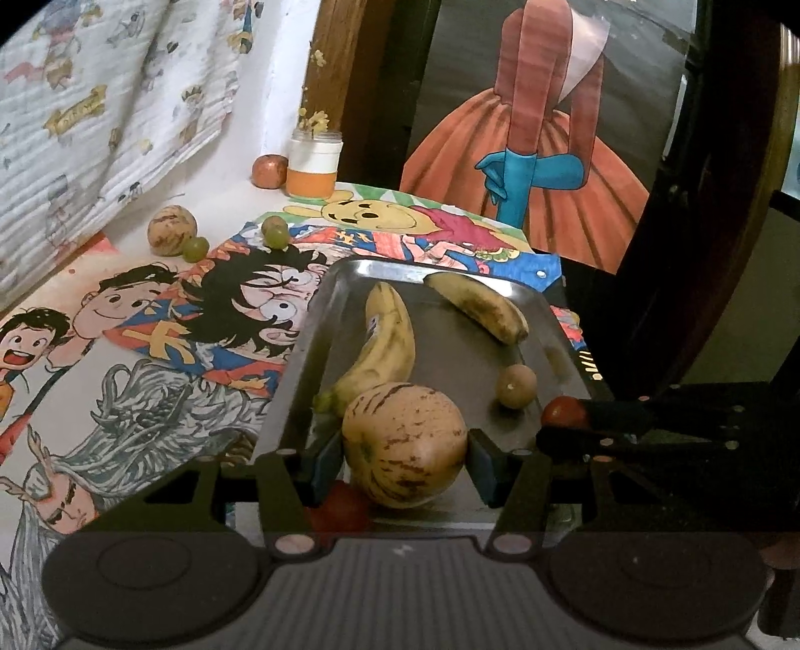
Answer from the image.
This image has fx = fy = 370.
If the gripper were lined up over the small green grape located at (195, 249) but meant to reach the yellow banana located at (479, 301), which way should it shift in the image, right or left?
=> right
When a scanner sweeps this picture from top to bottom, does it reach the round striped tan fruit located at (404, 434) earlier than the yellow banana?
=> no
Which side of the small green grape located at (195, 249) would I tap, left or right as seen in the image, to move it closer to the yellow banana?
=> left
Would a student be correct in claiming the camera is closer to the round striped tan fruit located at (404, 434) than to the yellow banana?
=> yes
